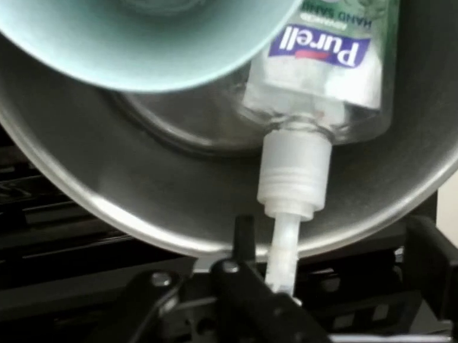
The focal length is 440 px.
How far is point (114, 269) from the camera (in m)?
0.284
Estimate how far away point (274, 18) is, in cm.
11.6
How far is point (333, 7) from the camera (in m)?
0.174
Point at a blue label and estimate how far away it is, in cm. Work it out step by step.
Pixel: (304, 42)
Edge pixels: (317, 60), (322, 30)
Size in pixels = √((322 - 317)² + (60 - 30)²) = 30 px
Real size ≈ 1.2 cm
Depth = focal length × real size / size in pixels = 440 × 1.2 / 30 = 17.6 cm
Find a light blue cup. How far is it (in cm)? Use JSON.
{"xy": [32, 6], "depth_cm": 11.8}
